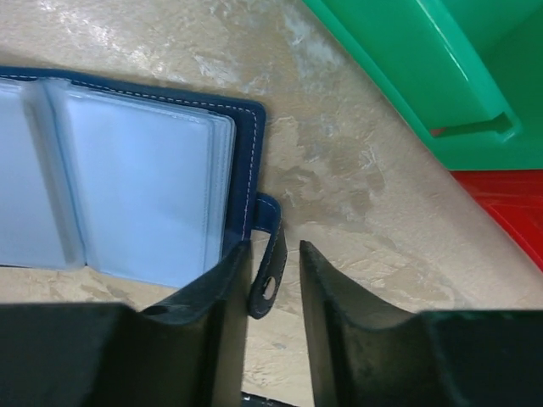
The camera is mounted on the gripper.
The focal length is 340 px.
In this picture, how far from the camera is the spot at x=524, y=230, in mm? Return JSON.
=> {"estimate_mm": 112}
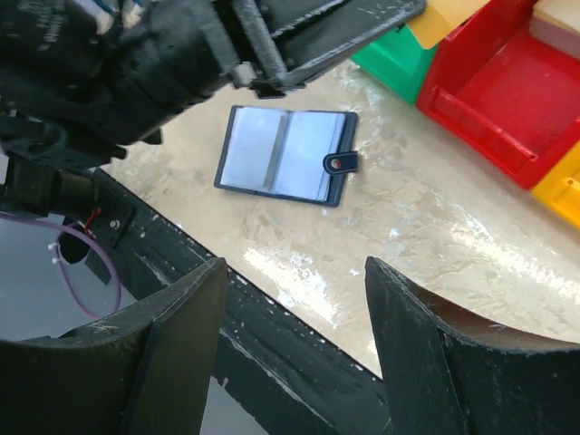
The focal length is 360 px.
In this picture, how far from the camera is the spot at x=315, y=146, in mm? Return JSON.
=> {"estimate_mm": 379}
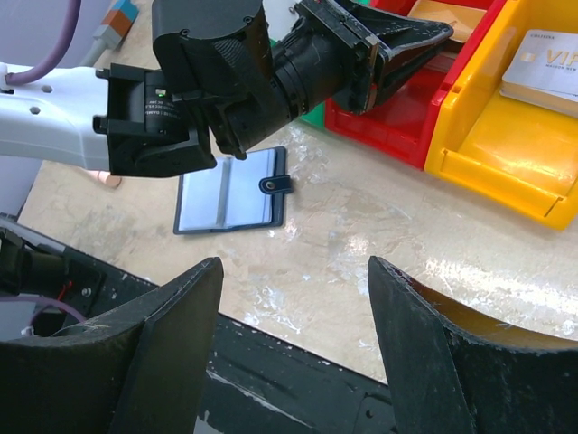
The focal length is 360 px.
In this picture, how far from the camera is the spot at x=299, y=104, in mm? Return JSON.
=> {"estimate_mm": 280}
